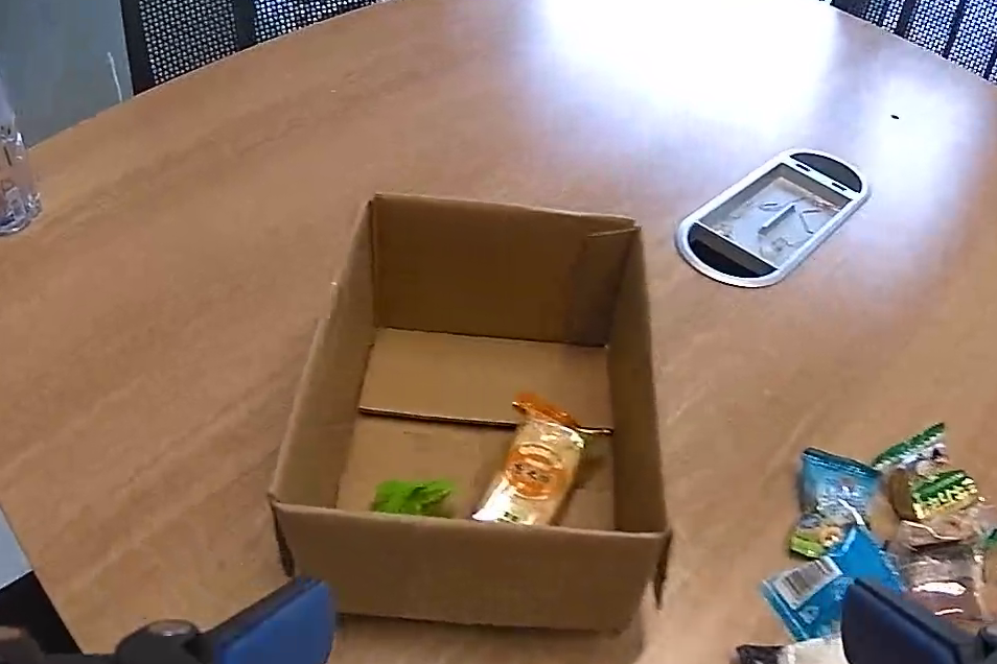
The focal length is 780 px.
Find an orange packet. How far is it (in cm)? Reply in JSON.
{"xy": [532, 476], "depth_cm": 36.8}
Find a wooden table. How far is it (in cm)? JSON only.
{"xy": [807, 54], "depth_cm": 86.1}
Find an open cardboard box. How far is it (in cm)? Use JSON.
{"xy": [472, 567], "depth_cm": 29.6}
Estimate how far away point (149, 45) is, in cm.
75.8
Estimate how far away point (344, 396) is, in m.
0.381
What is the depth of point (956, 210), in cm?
66.3
